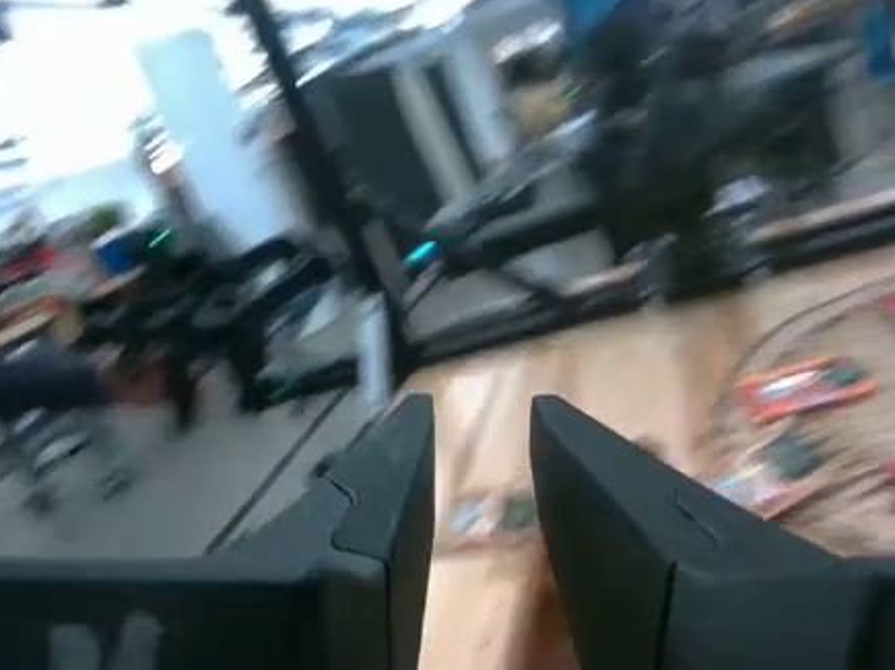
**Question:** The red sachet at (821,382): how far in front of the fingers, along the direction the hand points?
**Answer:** 32.1 centimetres.

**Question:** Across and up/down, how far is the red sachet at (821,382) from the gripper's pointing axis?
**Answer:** 26.8 centimetres right, 16.0 centimetres down.

